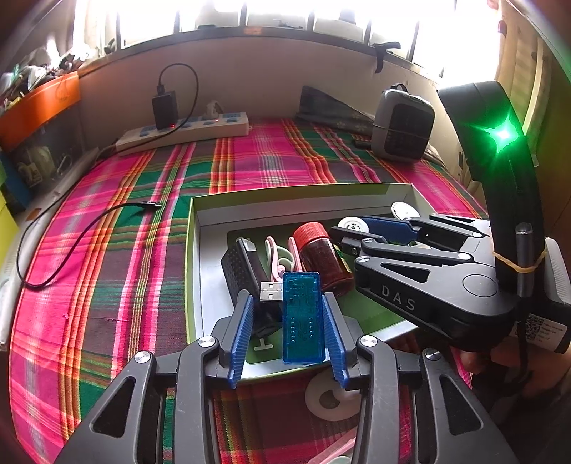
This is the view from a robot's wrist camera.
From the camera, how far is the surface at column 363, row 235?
about 14.6 centimetres
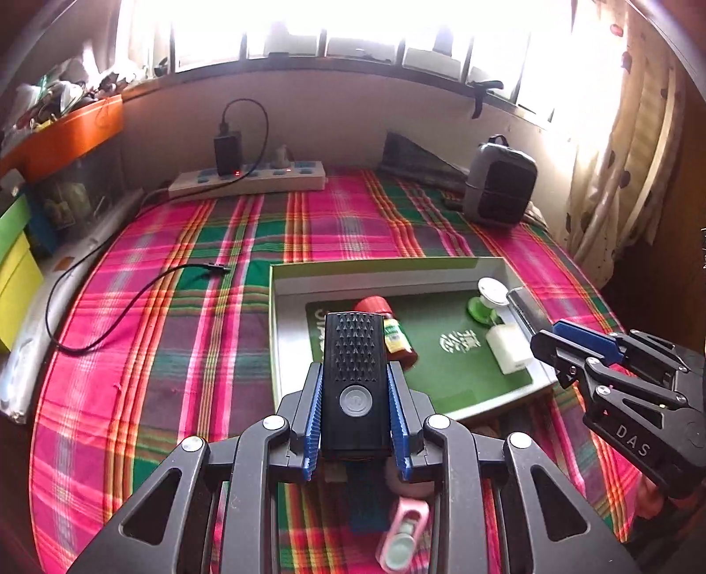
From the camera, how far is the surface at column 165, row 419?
about 14.8 centimetres
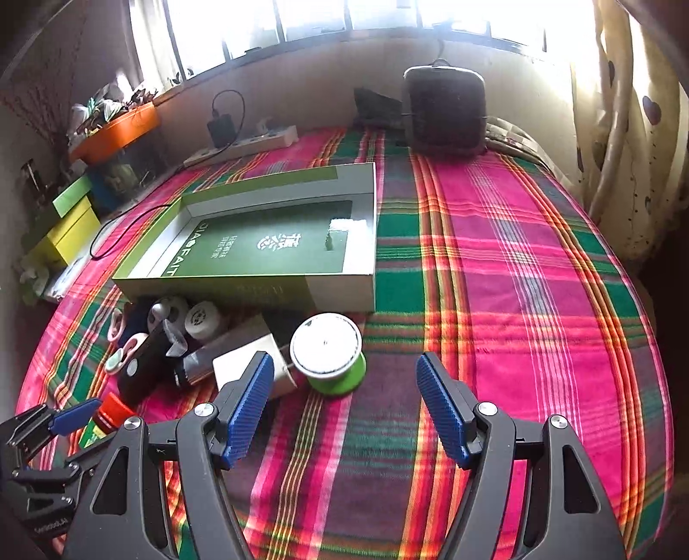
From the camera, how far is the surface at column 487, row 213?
about 22.2 centimetres
